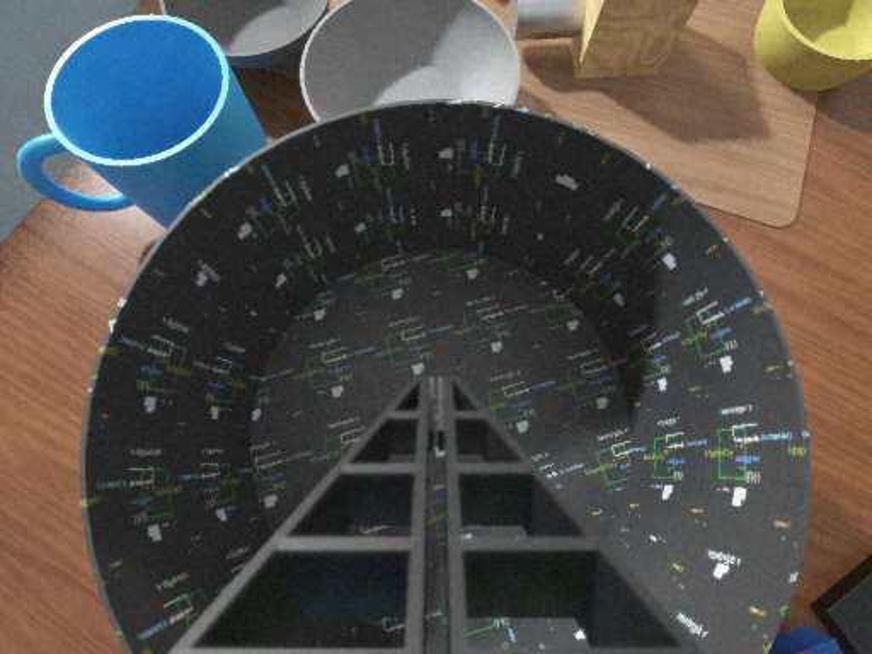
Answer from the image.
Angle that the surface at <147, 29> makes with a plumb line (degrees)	0
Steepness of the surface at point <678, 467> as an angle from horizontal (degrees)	83
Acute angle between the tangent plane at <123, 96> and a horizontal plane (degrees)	90
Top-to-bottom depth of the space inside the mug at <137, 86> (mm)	93
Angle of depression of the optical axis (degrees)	75
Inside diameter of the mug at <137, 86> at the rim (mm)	85
